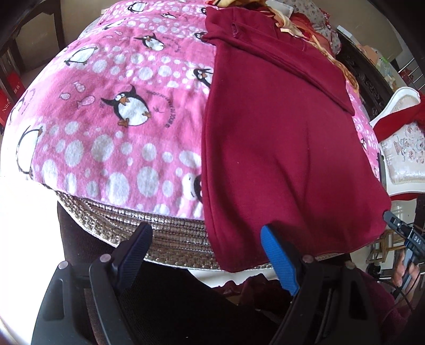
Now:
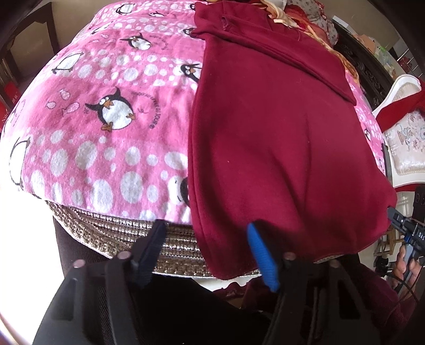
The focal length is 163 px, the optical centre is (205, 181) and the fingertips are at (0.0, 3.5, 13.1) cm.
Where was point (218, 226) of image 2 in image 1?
[228, 222]
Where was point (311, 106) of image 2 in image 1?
[312, 115]
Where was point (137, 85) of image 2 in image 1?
[151, 85]
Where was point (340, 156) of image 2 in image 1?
[337, 163]
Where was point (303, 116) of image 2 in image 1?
[304, 124]
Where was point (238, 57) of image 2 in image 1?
[247, 65]
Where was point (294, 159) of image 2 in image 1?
[295, 163]
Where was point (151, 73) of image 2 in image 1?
[165, 75]
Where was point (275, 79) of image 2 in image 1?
[279, 88]
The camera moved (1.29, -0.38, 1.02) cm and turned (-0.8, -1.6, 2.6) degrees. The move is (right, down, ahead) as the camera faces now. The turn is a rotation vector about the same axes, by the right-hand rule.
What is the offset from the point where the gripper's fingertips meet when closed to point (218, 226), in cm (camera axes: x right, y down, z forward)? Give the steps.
Same point in image 1: (228, 222)
Lens distortion: small
Corrected for the turn = (228, 222) rotated by (0.8, 1.6, -2.6) degrees = (234, 219)
Shift in x = 234 - 218 = 16 px
Pixels from centre = 234 - 205 = 29 px
Depth = (focal length · move right - pixels from centre · move ahead) / shift = (163 · 1.29 - 29 · 1.02) / 16 = (210.27 - 29.58) / 16 = 180.69 / 16 = 11.3 cm
Right of the camera = (x - centre x) · depth / focal length = (218 - 205) · 11.3 / 163 = 0.9 cm
Down from the camera = (y - centre y) · depth / focal length = (226 - 181) · 11.3 / 163 = 3.1 cm
From the fingertips = (right, down, depth) - fingertips = (0.9, 3.1, 11.3) - (0.0, 3.5, 13.1) = (0.9, -0.4, -1.8) cm
Would closing now pinch that exact spot? yes
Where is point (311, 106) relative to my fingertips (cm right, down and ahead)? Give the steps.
Same point in image 1: (312, 115)
Lens distortion: too large to triangulate
Depth by eye ≈ 18.5 cm
Right of the camera ≈ 15.8 cm
Down from the camera ≈ -11.2 cm
From the fingertips = (right, down, depth) - fingertips = (15.8, -11.2, 18.5) - (0.0, 3.5, 13.1) = (15.8, -14.7, 5.4) cm
Would closing now pinch that exact spot? no
